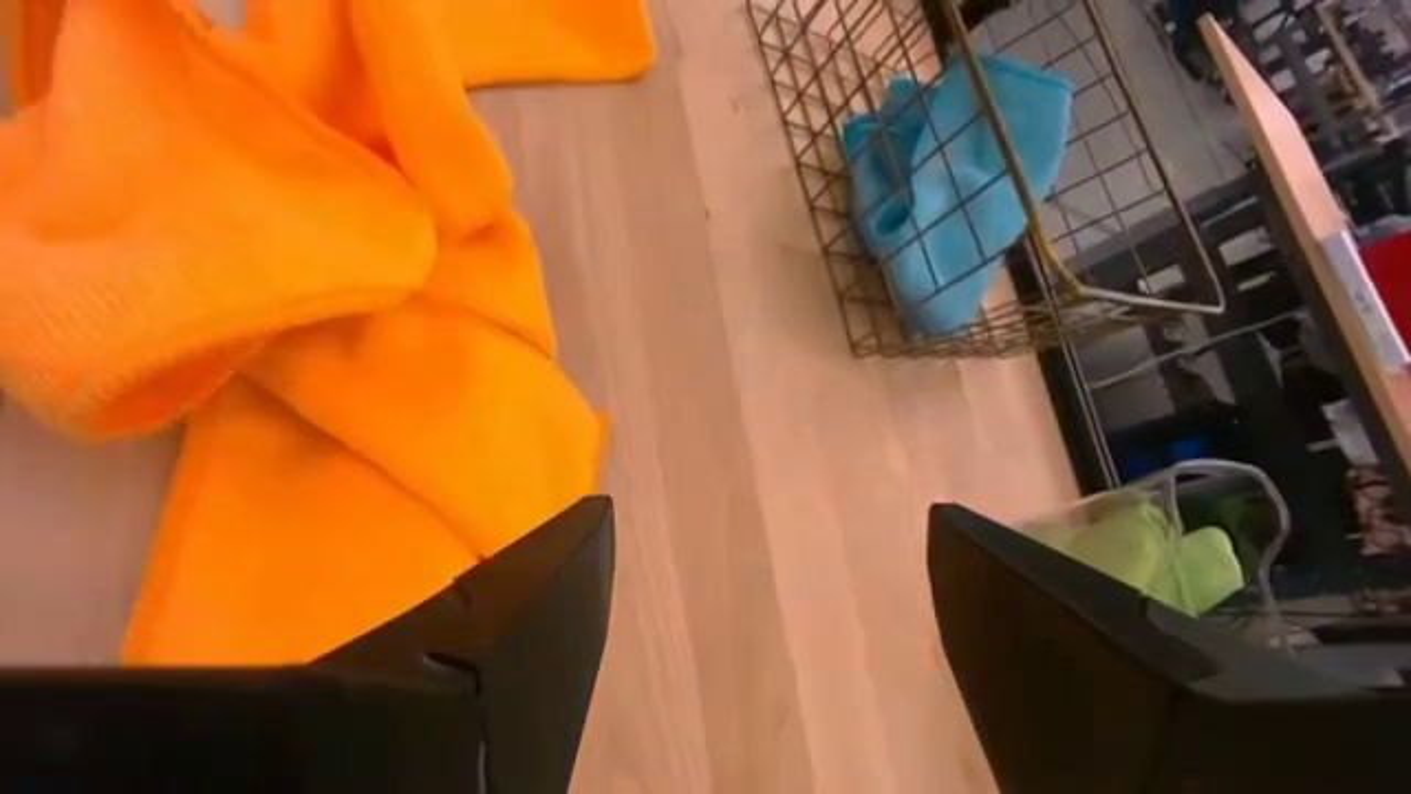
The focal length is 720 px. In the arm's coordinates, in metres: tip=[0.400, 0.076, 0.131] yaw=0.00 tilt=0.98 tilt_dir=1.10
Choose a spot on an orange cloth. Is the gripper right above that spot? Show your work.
Orange cloth: pixel (272, 283)
Going straight down, the gripper lands at: (482, 642)
Gap right in the picture ~ -0.077 m
Gap up in the picture ~ 0.059 m
Picture right, in the arm's axes = (cos(yaw), sin(yaw)) = (cos(0.00), sin(0.00)) = (1.000, 0.000)
Picture up, in the arm's axes = (-sin(yaw), cos(yaw)) = (0.000, 1.000)
Move = gap right * picture right + gap up * picture up = -0.077 * (1.000, 0.000) + 0.059 * (0.000, 1.000) = (-0.077, 0.059) m
Target = tip + move = (0.400, 0.076) + (-0.077, 0.059) = (0.323, 0.135) m
Length of the move = sqrt((-0.077)**2 + 0.059**2) = 0.097 m
Lined up (within 0.02 m)? 0.097 >= 0.02, so no
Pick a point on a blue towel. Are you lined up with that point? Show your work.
Blue towel: pixel (938, 245)
Going straight down, the gripper lands at: (482, 642)
Gap right in the picture ~ 0.180 m
Gap up in the picture ~ 0.196 m
Picture right, in the arm's axes = (cos(yaw), sin(yaw)) = (cos(0.00), sin(0.00)) = (1.000, 0.000)
Picture up, in the arm's axes = (-sin(yaw), cos(yaw)) = (0.000, 1.000)
Move = gap right * picture right + gap up * picture up = 0.180 * (1.000, 0.000) + 0.196 * (0.000, 1.000) = (0.180, 0.196) m
Target = tip + move = (0.400, 0.076) + (0.180, 0.196) = (0.580, 0.272) m
Length of the move = sqrt(0.180**2 + 0.196**2) = 0.266 m
Lined up (within 0.02 m)? 0.266 >= 0.02, so no
